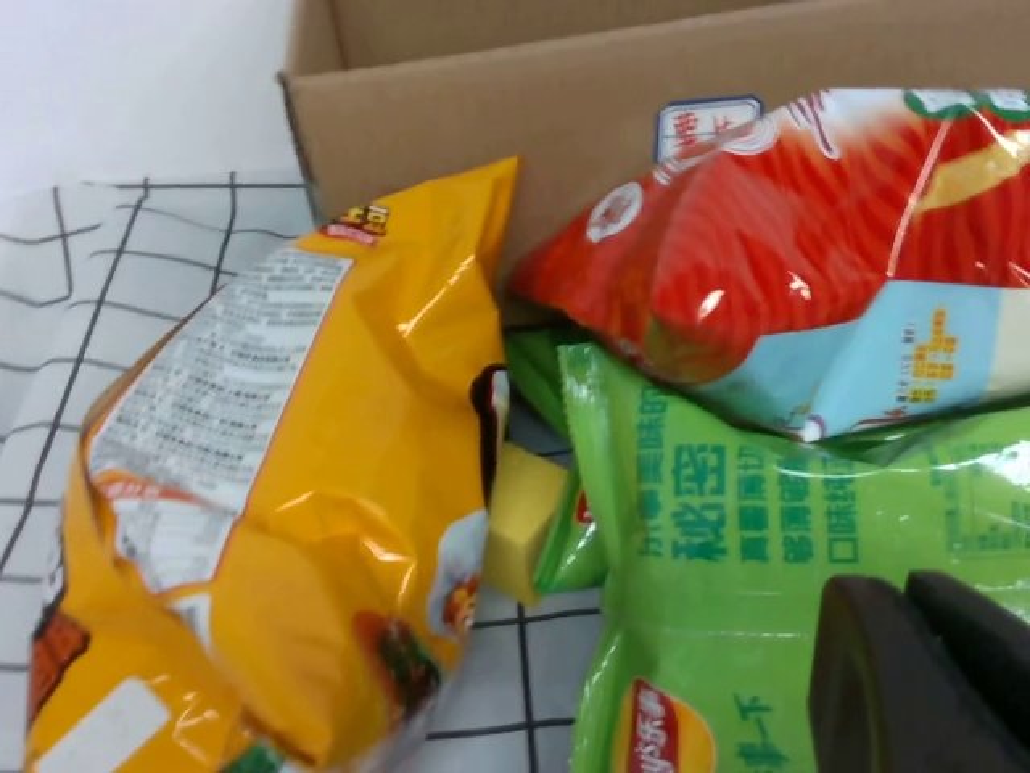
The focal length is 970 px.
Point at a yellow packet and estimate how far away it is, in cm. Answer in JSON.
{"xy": [263, 572], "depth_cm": 22.3}
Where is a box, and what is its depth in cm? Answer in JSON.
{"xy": [406, 92], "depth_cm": 32.3}
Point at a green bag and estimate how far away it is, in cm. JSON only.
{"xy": [728, 524], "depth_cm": 24.2}
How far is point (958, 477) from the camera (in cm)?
23.2
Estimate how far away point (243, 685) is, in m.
0.207
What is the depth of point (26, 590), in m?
0.366
